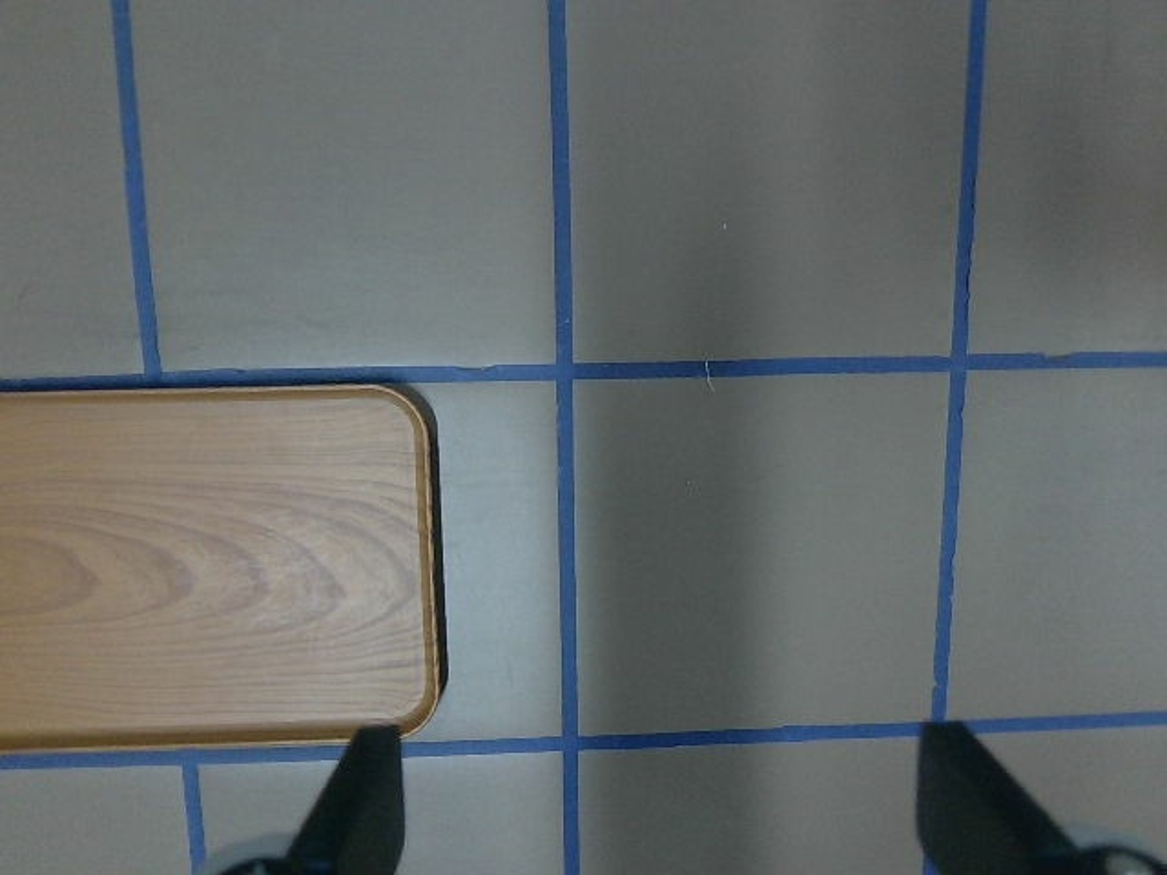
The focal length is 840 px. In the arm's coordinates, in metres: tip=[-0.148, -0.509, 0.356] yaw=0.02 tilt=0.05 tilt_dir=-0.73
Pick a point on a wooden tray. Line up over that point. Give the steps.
Wooden tray: pixel (201, 566)
Where the gripper would land: (586, 451)
Offset right in the image ≈ -0.236 m
Offset up in the image ≈ -0.067 m
Image right, in the arm's axes = (cos(yaw), sin(yaw)) = (cos(0.02), sin(0.02)) = (1.000, 0.020)
Image up, in the arm's axes = (-sin(yaw), cos(yaw)) = (-0.020, 1.000)
Move = offset right * image right + offset up * image up = -0.236 * (1.000, 0.020) + (-0.067) * (-0.020, 1.000) = (-0.235, -0.072) m
Goal = tip + move = (-0.148, -0.509) + (-0.235, -0.072) = (-0.383, -0.581) m
Distance to move = sqrt((-0.235)^2 + (-0.072)^2) = 0.246 m
Lined up before the move (within 0.02 m)? 0.246 >= 0.02, so no
